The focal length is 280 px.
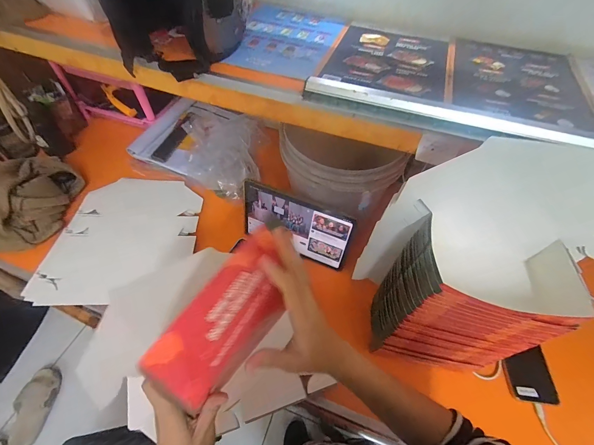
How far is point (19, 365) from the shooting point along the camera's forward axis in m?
1.225

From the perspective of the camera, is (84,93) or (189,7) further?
(84,93)

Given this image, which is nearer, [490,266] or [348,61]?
[490,266]

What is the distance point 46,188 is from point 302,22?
712mm

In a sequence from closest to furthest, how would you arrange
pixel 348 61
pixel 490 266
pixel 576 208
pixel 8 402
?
pixel 576 208 < pixel 490 266 < pixel 348 61 < pixel 8 402

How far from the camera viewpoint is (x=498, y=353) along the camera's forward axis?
41.9 centimetres

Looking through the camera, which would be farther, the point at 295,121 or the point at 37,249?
the point at 37,249

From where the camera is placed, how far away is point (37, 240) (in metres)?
0.630

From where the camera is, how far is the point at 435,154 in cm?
42.5

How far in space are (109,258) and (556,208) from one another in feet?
2.823

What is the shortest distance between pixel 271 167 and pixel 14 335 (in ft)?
4.607

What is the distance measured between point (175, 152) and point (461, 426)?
2.631 ft

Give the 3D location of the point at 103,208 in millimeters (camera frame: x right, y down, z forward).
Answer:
(-496, -35, 713)

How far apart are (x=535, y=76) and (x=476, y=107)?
0.187m

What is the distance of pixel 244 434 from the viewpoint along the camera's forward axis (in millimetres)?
1097

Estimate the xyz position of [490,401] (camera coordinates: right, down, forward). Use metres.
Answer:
(0.348, 0.323, 0.501)

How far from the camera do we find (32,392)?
3.703 ft

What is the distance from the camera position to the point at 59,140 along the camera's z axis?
0.791m

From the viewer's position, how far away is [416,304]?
14.64 inches

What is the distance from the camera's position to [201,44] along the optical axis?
43.8cm

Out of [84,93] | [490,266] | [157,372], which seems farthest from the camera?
[84,93]

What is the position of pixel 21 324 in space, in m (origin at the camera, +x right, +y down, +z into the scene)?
(-1.236, 0.460, 1.249)

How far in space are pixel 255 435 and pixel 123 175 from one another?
1107 mm
